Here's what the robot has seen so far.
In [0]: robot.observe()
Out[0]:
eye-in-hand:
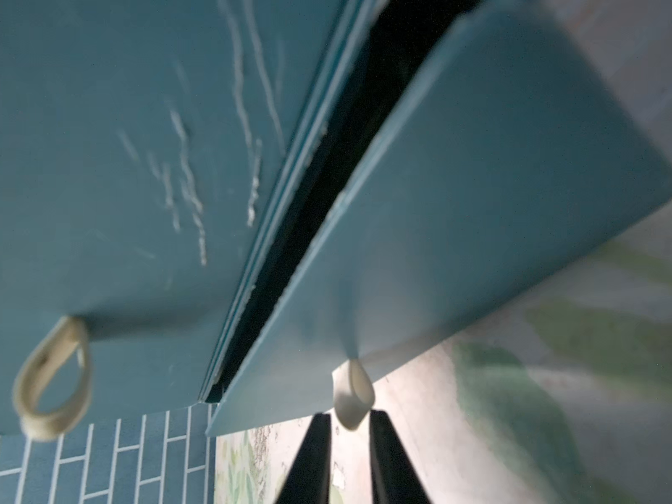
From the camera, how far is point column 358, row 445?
~155 millimetres.
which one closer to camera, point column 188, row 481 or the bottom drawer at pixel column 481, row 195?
The bottom drawer at pixel column 481, row 195.
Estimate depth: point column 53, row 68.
~33 millimetres.
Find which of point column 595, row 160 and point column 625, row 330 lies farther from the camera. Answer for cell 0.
Point column 625, row 330.
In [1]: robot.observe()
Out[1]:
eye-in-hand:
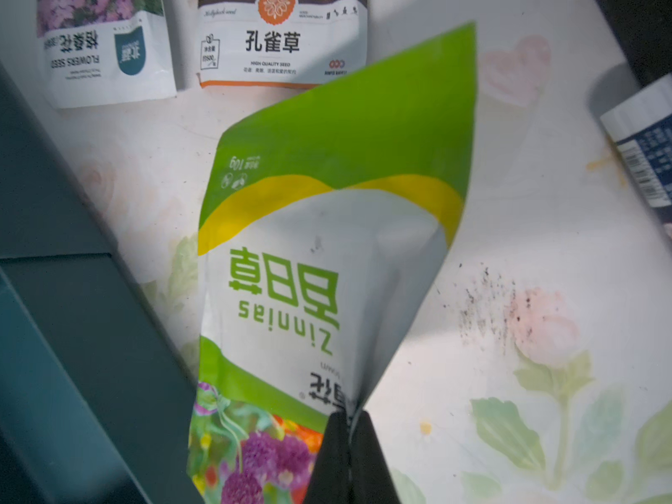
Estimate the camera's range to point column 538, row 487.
~164 millimetres.
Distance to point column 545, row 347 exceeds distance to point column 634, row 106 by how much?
~30 millimetres.
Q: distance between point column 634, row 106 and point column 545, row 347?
~118 millimetres.
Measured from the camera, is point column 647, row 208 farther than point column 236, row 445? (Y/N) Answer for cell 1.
Y.
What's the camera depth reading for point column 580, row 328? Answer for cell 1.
~153 millimetres.
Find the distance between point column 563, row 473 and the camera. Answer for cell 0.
~74 millimetres.
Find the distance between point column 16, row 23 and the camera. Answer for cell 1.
~221 millimetres.
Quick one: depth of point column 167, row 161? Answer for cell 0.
~43 millimetres.
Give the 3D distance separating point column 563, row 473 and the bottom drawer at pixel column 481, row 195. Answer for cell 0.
~79 millimetres.
